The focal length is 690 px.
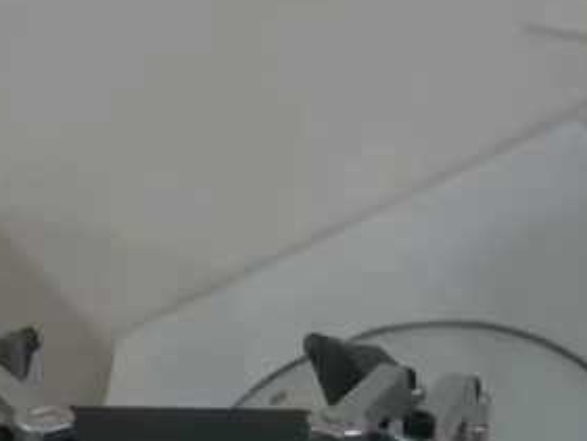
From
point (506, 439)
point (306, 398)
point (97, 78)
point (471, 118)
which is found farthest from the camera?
point (471, 118)

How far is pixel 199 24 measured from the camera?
630 mm

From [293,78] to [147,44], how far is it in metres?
0.142

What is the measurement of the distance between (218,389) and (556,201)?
306mm

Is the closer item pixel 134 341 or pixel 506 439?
pixel 506 439

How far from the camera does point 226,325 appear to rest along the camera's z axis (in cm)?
65.4

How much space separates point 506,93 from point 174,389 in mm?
408

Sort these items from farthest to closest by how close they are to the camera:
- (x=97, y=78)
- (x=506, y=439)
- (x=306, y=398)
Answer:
(x=97, y=78) → (x=306, y=398) → (x=506, y=439)

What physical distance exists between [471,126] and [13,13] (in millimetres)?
448

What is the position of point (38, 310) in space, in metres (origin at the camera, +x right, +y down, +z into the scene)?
(-0.275, 0.099, 0.715)

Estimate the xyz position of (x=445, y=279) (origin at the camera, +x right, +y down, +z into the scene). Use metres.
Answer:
(0.113, 0.044, 0.568)

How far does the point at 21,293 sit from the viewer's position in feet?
2.321

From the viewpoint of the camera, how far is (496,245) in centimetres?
57.7

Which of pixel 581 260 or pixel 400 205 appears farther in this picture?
pixel 400 205

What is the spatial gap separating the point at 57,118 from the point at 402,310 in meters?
0.364

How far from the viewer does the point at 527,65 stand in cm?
67.8

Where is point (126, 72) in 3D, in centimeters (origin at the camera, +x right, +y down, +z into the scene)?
(-16.0, -14.2, 63.7)

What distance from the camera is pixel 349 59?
0.658 meters

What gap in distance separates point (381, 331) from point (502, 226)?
0.137m

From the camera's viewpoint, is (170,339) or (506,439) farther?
(170,339)

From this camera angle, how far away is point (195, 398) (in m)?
0.575

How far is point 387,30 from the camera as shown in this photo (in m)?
0.653

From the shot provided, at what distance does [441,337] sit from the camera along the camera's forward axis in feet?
1.669
